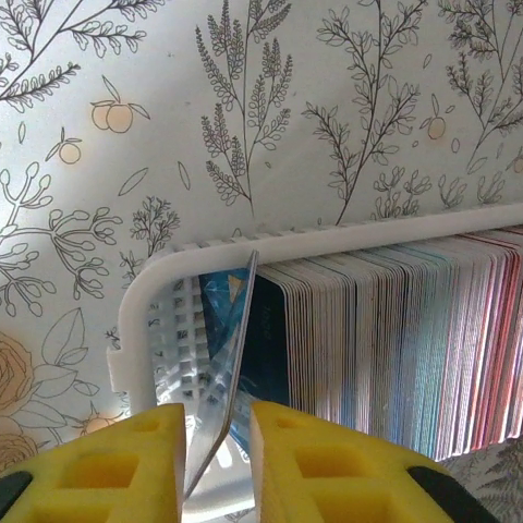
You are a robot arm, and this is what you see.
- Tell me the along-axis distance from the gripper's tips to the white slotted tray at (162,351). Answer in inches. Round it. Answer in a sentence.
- For the fingertips to be even with the white slotted tray at (162,351), the arm must advance 3 in.
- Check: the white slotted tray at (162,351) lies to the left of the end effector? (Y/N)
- Y
